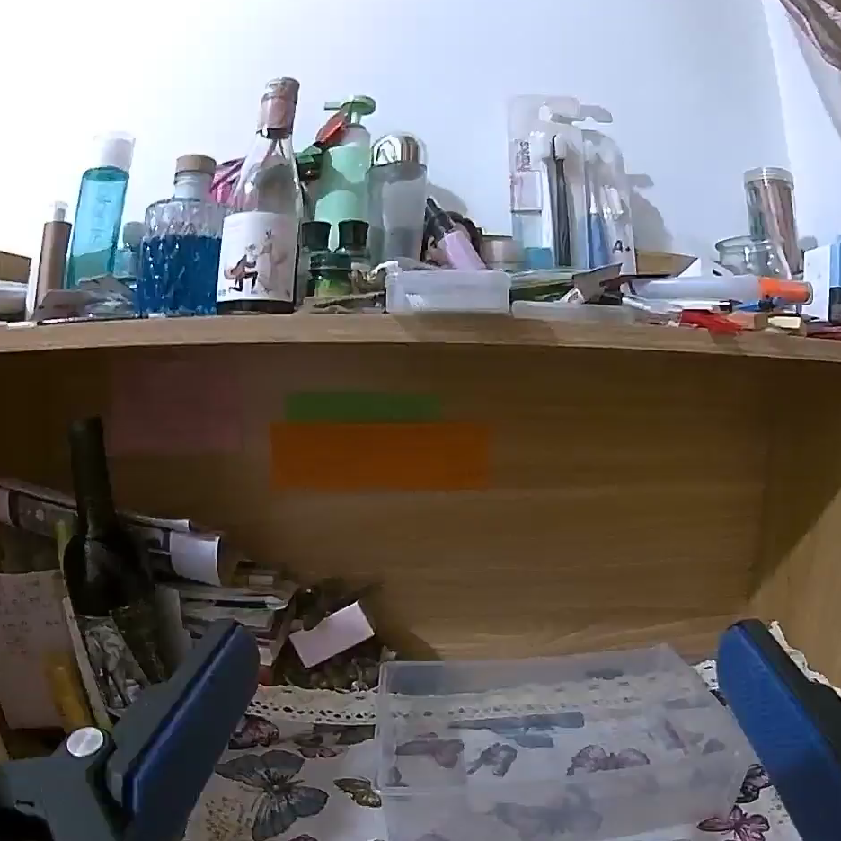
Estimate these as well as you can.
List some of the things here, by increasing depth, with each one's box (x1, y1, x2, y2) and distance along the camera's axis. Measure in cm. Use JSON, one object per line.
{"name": "clear plastic box", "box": [385, 270, 511, 314], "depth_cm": 26.6}
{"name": "blue glass bottle", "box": [135, 155, 226, 316], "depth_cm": 28.6}
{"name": "clear bottle with label", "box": [217, 77, 303, 314], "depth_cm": 29.2}
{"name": "dark wine bottle", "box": [63, 417, 167, 682], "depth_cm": 31.1}
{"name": "white plastic cap", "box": [93, 132, 135, 173], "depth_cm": 31.6}
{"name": "blue glass bottle", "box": [65, 133, 135, 288], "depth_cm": 32.3}
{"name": "teal plastic bottle", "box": [314, 95, 376, 249], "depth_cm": 38.7}

